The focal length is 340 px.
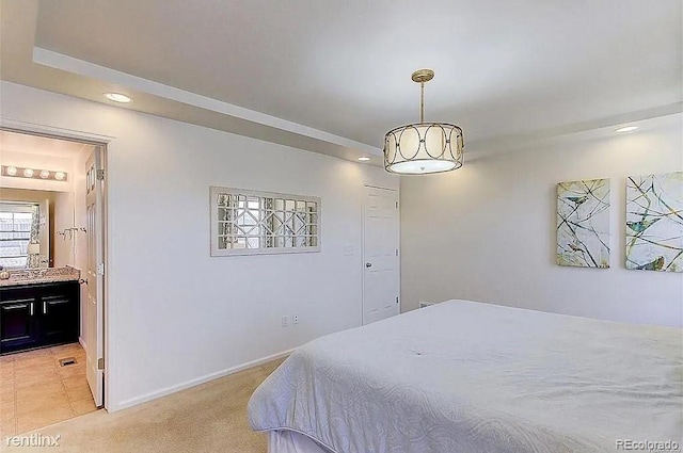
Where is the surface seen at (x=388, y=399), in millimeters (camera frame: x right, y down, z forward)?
(188, 685, 1366)

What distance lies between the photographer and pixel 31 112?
2.25 m

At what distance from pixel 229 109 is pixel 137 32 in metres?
1.02

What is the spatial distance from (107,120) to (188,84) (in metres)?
0.69

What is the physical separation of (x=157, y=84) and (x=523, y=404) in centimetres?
280

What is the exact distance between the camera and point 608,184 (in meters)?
3.41

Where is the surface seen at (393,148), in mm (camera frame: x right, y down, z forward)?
(333, -502, 2219)

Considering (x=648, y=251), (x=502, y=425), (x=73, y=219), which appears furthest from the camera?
(x=73, y=219)

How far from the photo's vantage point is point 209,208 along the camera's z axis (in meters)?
3.13

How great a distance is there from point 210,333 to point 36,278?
260 centimetres

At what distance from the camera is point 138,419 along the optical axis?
242 cm

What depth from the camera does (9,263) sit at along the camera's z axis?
4.34m

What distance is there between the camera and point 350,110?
3021mm

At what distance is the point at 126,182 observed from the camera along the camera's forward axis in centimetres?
264

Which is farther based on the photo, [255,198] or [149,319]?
[255,198]

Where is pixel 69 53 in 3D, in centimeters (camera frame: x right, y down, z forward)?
(-161, -102, 204)

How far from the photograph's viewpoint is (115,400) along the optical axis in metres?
2.54

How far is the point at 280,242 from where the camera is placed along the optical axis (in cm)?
371

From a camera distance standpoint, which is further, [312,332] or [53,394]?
[312,332]

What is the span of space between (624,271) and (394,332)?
2.76 meters

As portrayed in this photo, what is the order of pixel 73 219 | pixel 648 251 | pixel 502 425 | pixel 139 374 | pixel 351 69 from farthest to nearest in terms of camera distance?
pixel 73 219 → pixel 648 251 → pixel 139 374 → pixel 351 69 → pixel 502 425

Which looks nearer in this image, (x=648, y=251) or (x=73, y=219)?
(x=648, y=251)

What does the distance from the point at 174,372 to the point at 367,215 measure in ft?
9.46
